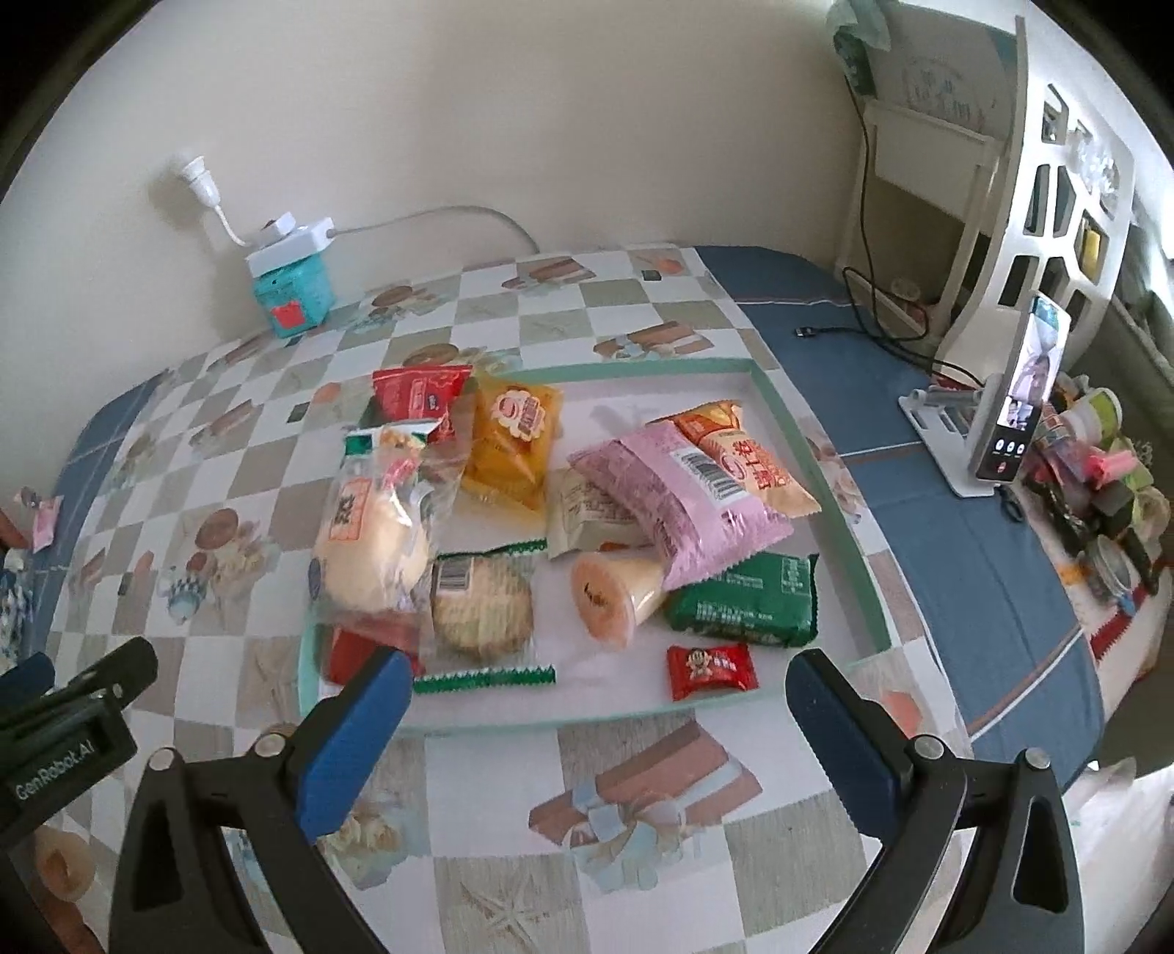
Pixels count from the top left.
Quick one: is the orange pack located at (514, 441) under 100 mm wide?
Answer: yep
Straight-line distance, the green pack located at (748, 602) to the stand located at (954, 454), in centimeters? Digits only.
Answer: 27.4
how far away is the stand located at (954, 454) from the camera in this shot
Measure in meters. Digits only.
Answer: 0.299
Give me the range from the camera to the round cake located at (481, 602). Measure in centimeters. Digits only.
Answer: 21.4
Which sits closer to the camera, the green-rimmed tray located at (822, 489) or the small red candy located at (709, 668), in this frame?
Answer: small red candy
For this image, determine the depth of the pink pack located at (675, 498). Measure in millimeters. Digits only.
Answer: 194
